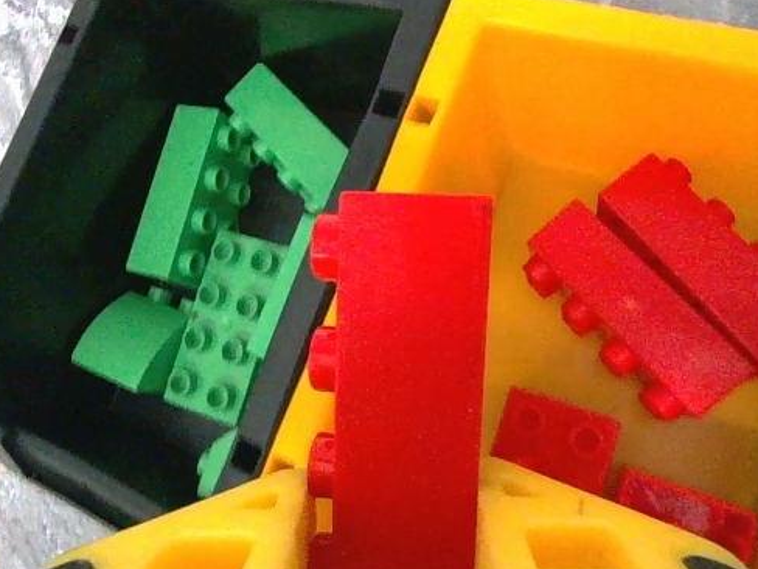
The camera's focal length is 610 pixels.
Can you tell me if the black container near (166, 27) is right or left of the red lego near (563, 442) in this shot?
Left.
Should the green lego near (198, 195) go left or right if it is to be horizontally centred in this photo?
Right.
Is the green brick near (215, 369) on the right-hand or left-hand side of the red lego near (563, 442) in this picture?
Left.
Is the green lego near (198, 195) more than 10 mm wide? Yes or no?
Yes.
